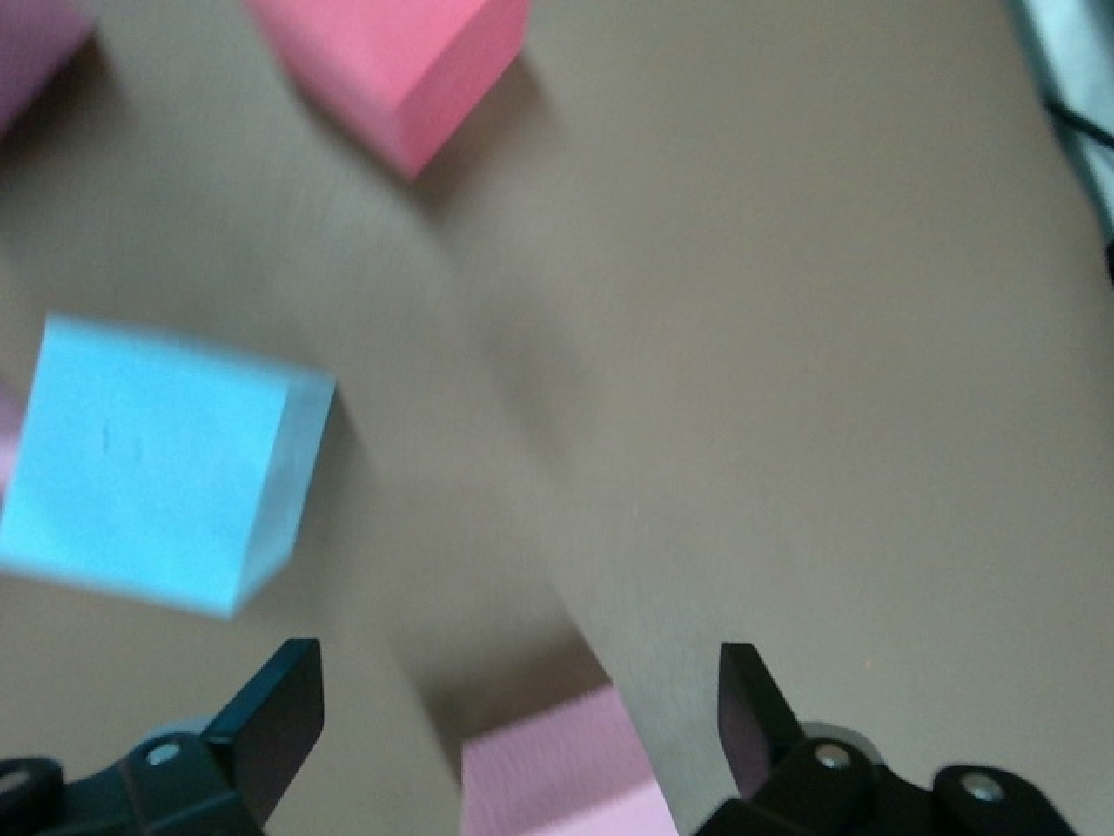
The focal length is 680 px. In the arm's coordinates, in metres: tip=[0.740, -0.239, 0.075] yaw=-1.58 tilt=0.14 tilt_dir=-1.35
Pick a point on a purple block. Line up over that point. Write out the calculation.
Purple block: pixel (44, 33)
Where the gripper would land: (504, 586)
Gap right in the image ~ -0.133 m
Gap up in the image ~ 0.180 m
Image right, in the arm's axes = (cos(yaw), sin(yaw)) = (cos(-1.58), sin(-1.58)) = (-0.009, -1.000)
Image up, in the arm's axes = (-sin(yaw), cos(yaw)) = (1.000, -0.009)
Move = gap right * image right + gap up * image up = -0.133 * (-0.009, -1.000) + 0.180 * (1.000, -0.009) = (0.181, 0.131) m
New position = tip + move = (0.740, -0.239) + (0.181, 0.131) = (0.921, -0.108) m
Length of the move = sqrt(0.181**2 + 0.131**2) = 0.223 m
Lined up before moving (within 0.02 m)? 0.223 >= 0.02, so no
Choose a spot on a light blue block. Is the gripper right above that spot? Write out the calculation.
Light blue block: pixel (167, 444)
Where the gripper would land: (504, 586)
Gap right in the image ~ -0.086 m
Gap up in the image ~ 0.058 m
Image right, in the arm's axes = (cos(yaw), sin(yaw)) = (cos(-1.58), sin(-1.58)) = (-0.009, -1.000)
Image up, in the arm's axes = (-sin(yaw), cos(yaw)) = (1.000, -0.009)
Move = gap right * image right + gap up * image up = -0.086 * (-0.009, -1.000) + 0.058 * (1.000, -0.009) = (0.059, 0.085) m
New position = tip + move = (0.740, -0.239) + (0.059, 0.085) = (0.799, -0.154) m
Length of the move = sqrt(0.059**2 + 0.085**2) = 0.103 m
Lined up (within 0.02 m)? 0.103 >= 0.02, so no
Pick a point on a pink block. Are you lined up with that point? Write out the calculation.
Pink block: pixel (566, 770)
Where the gripper would land: (504, 586)
Gap right in the image ~ 0.016 m
Gap up in the image ~ -0.050 m
Image right, in the arm's axes = (cos(yaw), sin(yaw)) = (cos(-1.58), sin(-1.58)) = (-0.009, -1.000)
Image up, in the arm's axes = (-sin(yaw), cos(yaw)) = (1.000, -0.009)
Move = gap right * image right + gap up * image up = 0.016 * (-0.009, -1.000) + (-0.050) * (1.000, -0.009) = (-0.050, -0.016) m
New position = tip + move = (0.740, -0.239) + (-0.050, -0.016) = (0.690, -0.255) m
Length of the move = sqrt((-0.050)**2 + (-0.016)**2) = 0.052 m
Lined up (within 0.02 m)? 0.052 >= 0.02, so no
